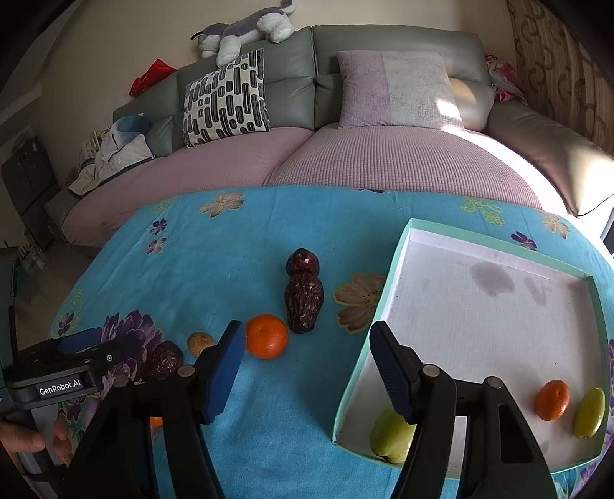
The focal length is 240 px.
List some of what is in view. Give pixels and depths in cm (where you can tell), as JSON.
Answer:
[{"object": "orange", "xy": [266, 341], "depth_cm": 17.8}, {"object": "yellow-green fruit", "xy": [589, 413]}, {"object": "patterned pillow", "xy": [225, 100], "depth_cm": 68.9}, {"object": "green pear", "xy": [390, 436], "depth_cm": 10.3}]

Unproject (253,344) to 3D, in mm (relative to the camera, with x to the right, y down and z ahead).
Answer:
(-42, 65, 179)

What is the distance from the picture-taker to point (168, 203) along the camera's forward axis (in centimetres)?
44.3

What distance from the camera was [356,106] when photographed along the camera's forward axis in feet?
1.932

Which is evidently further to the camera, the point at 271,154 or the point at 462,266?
the point at 271,154

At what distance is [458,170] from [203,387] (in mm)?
504

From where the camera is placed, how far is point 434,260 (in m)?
0.230

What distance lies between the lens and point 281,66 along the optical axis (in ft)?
2.437

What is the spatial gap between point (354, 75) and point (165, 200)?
2.264ft

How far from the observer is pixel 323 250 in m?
0.275

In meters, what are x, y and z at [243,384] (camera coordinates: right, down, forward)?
(-0.053, 0.102, 0.175)

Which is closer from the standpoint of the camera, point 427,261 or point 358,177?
point 427,261

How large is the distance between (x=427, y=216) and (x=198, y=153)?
75.0 cm

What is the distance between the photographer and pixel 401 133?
52.0 centimetres

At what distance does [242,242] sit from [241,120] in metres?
0.661

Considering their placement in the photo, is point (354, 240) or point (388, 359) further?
point (354, 240)

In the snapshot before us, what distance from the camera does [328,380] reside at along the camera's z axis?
17.0cm

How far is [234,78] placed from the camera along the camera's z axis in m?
0.669
